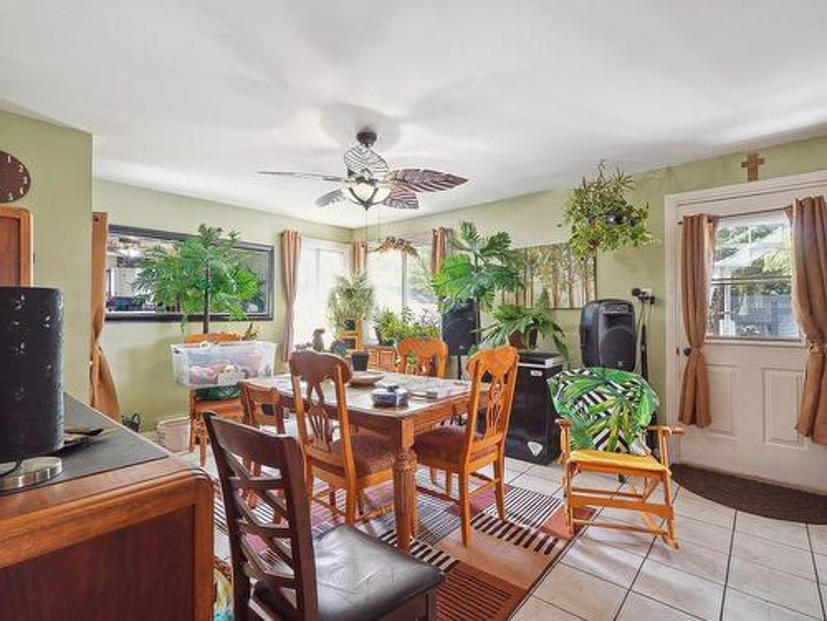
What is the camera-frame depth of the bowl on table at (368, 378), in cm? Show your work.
Edges: (350, 379), (382, 379)
Physical span across the line of sight ≈ 21.1 cm
Span in the image = 382 - 350 = 32 px
Focal length ≈ 430 px
Depth = focal length * physical span / span in the image = 430 * 21.1 / 32 = 283.5 cm
